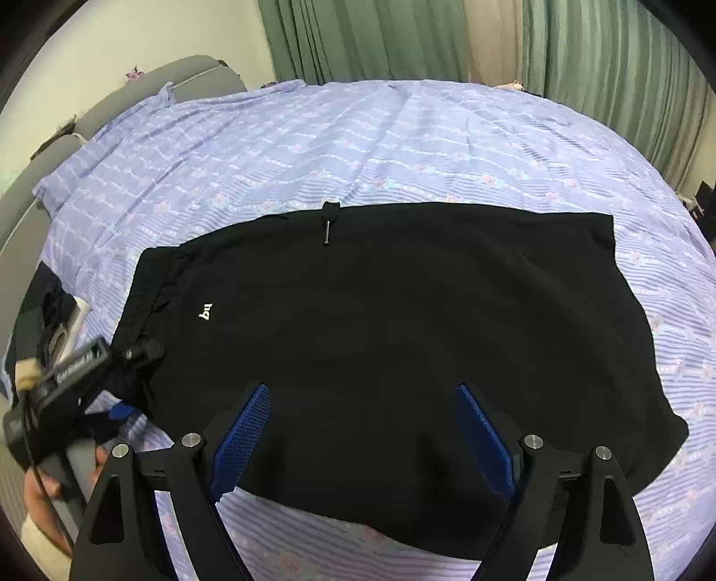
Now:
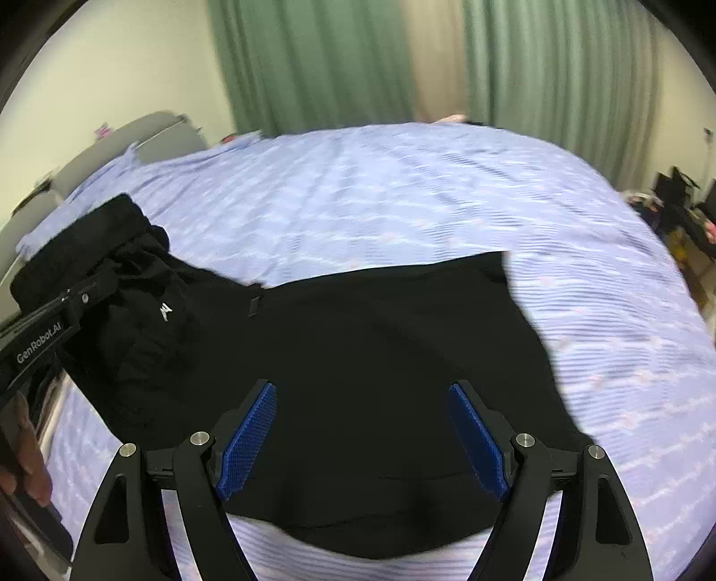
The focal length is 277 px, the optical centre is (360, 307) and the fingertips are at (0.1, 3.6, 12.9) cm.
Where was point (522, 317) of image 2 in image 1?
[627, 287]
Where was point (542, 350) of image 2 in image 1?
[646, 323]
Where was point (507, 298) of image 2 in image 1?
[613, 265]
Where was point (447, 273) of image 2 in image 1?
[557, 226]
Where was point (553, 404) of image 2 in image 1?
[647, 382]
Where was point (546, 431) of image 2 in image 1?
[637, 410]
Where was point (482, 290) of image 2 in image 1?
[587, 252]
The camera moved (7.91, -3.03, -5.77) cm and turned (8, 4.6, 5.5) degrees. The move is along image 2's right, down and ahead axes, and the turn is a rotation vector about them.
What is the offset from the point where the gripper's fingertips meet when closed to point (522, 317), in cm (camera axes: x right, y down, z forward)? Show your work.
In image 1: (627, 287)
Lens distortion: too large to triangulate
Depth by eye ≈ 25.9 cm
Right of the camera ≈ 17.3 cm
Down from the camera ≈ 1.1 cm
From the fingertips = (right, down, depth) - fingertips = (17.3, 1.1, 25.9) - (0.1, 3.6, 12.9) = (17.2, -2.5, 13.0) cm
Would the fingertips close on that exact spot? no
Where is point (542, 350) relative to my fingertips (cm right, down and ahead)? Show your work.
In image 1: (646, 323)
Lens distortion: too large to triangulate
Depth by eye ≈ 23.2 cm
Right of the camera ≈ 18.2 cm
Down from the camera ≈ 4.3 cm
From the fingertips = (right, down, depth) - fingertips = (18.2, 4.3, 23.2) - (0.1, 3.6, 12.9) = (18.1, 0.7, 10.3) cm
Would the fingertips close on that exact spot? no
